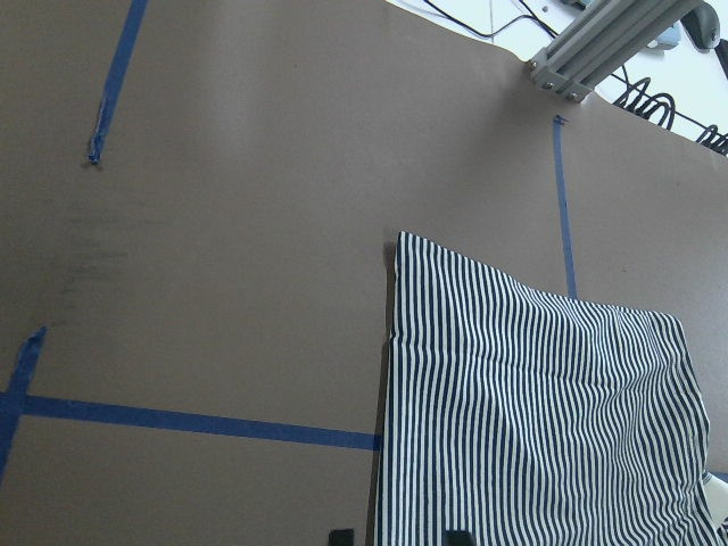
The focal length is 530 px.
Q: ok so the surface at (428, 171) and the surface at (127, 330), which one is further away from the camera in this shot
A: Farther: the surface at (428, 171)
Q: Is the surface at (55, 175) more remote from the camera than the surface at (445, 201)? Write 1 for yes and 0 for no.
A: 0
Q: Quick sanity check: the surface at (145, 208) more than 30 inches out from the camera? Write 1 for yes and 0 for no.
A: 0
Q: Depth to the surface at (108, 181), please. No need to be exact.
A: The depth is 13 inches.
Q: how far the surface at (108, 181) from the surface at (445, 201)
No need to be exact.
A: Estimated: 10 inches.
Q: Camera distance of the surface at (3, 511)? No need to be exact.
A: Roughly 10 inches.
